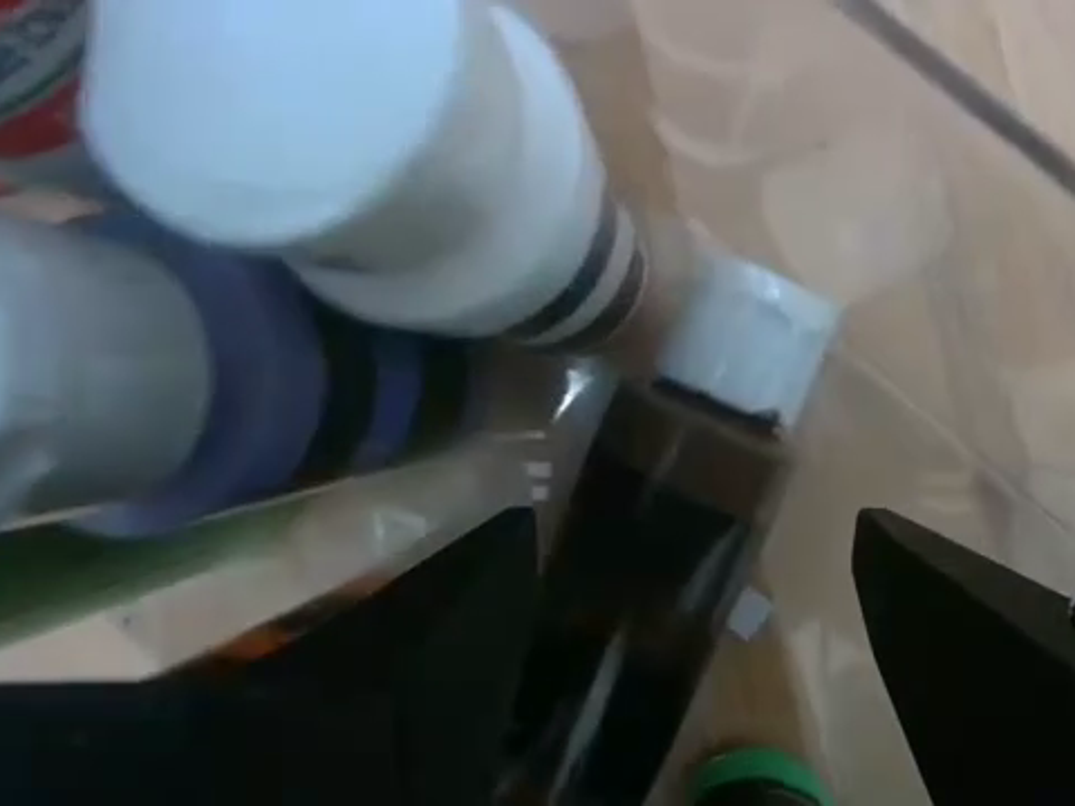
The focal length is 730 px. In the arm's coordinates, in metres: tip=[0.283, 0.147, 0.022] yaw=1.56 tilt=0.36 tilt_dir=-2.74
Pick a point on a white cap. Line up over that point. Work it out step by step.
White cap: pixel (746, 345)
Where the gripper would land: (716, 524)
Offset right in the image ≈ 0.005 m
Offset up in the image ≈ 0.030 m
Image right, in the arm's axes = (cos(yaw), sin(yaw)) = (cos(1.56), sin(1.56)) = (0.011, 1.000)
Image up, in the arm's axes = (-sin(yaw), cos(yaw)) = (-1.000, 0.011)
Move = offset right × image right + offset up × image up = 0.005 × (0.011, 1.000) + 0.030 × (-1.000, 0.011) = (-0.030, 0.005) m
Target = tip + move = (0.283, 0.147) + (-0.030, 0.005) = (0.253, 0.152) m
Length of the move = √((-0.030)² + 0.005²) = 0.030 m
Lined up to begin with (within 0.02 m)? 0.030 ≥ 0.02, so no
